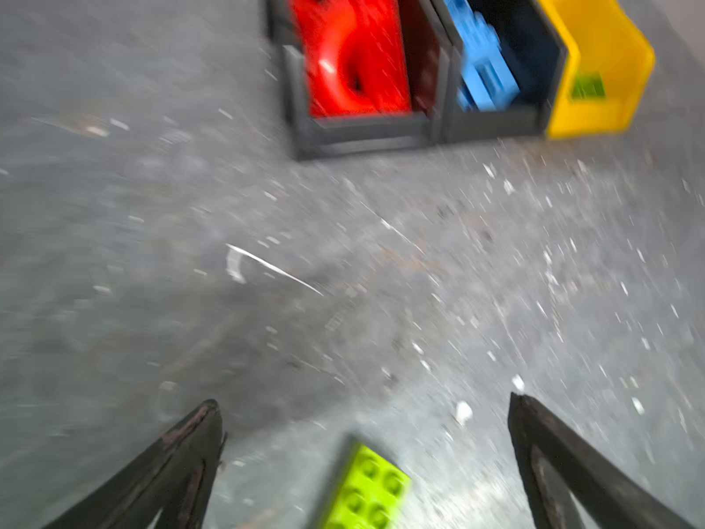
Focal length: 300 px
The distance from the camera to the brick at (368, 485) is 6.6 in.
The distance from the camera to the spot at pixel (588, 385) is 9.2 in.
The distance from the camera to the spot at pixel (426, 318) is 8.9 in.
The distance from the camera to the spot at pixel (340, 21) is 8.0 in.
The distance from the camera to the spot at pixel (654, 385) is 9.7 in.
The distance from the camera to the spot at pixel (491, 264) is 9.9 in.
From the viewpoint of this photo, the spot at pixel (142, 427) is 6.9 in away.
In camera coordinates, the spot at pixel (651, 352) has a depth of 10.1 in.
